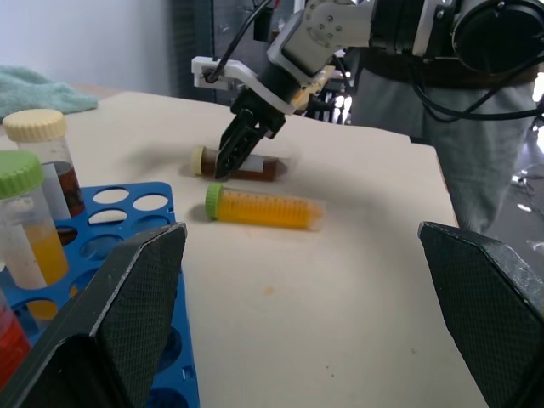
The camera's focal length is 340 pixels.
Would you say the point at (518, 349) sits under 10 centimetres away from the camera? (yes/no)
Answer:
Yes
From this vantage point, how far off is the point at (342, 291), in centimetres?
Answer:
Maybe 26 centimetres.
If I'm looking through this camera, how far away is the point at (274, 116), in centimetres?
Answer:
It's about 36 centimetres away.
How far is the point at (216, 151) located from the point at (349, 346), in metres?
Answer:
Roughly 0.26 metres.
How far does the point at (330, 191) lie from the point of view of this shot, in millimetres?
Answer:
390 millimetres or so.
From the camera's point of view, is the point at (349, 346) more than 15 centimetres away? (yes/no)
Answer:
Yes
